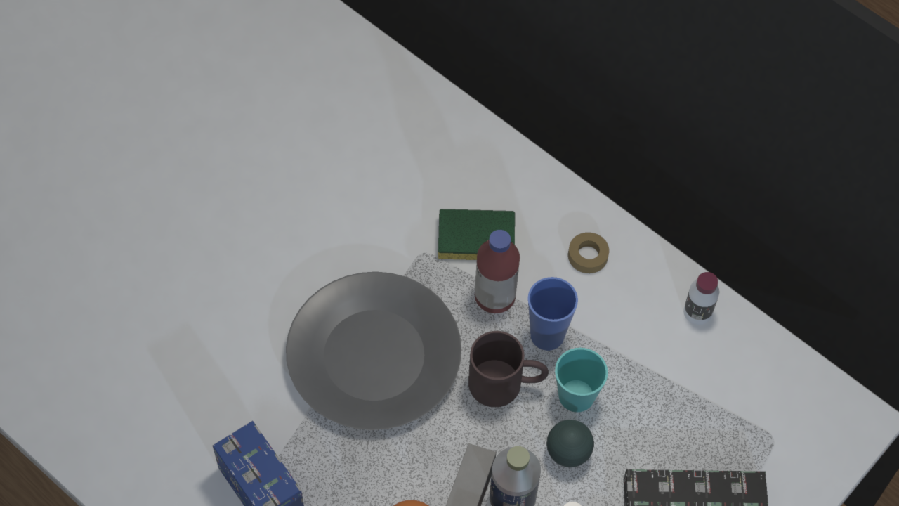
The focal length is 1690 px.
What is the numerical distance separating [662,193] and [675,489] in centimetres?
64.4

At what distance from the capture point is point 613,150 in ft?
9.282

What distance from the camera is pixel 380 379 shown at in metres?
2.441

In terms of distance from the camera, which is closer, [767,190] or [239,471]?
[239,471]

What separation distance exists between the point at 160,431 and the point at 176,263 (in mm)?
273

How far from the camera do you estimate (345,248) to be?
8.376ft

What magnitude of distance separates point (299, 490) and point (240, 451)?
10.0 cm

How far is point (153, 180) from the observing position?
2.605 metres

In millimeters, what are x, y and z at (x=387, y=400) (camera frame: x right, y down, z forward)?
(-89, 212, 2424)

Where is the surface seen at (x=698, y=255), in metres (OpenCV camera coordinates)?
(0.423, 0.004, 2.870)

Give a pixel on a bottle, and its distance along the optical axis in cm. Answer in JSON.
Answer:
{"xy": [496, 273], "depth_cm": 239.7}

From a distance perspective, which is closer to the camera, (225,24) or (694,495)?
(694,495)

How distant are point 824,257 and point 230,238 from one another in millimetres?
912

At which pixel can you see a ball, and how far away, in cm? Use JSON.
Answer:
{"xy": [570, 443], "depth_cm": 233.3}

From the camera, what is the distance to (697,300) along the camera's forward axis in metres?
2.443

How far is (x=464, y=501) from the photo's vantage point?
7.548 feet

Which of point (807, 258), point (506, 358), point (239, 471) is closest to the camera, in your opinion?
point (239, 471)

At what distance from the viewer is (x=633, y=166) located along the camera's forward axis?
282.0 cm

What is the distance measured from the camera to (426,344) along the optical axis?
246.9cm
